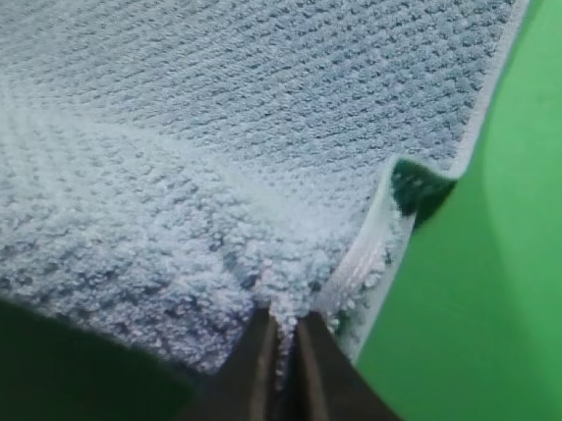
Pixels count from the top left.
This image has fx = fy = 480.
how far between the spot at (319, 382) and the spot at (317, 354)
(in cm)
around 0.9 cm
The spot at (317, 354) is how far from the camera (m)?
around 0.094 m
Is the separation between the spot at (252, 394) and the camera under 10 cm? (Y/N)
Y
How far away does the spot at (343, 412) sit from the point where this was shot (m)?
around 0.075 m
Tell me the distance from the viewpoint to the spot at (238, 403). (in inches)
around 3.1 in
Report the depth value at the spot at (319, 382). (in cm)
around 8.4 cm
